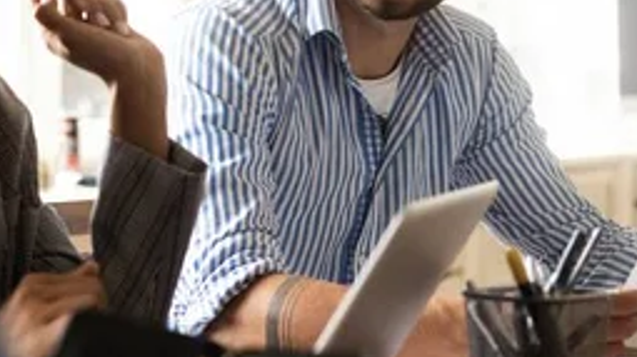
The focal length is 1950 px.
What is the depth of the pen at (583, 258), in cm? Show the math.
Edges: (599, 227), (566, 288)
True size across the line of sight ≈ 5.8 cm
Size in pixels = √((599 − 566)² + (288 − 227)²) = 69 px
Distance from the camera = focal length × true size ÷ size in pixels = 1950 × 5.8 ÷ 69 = 163.9 cm
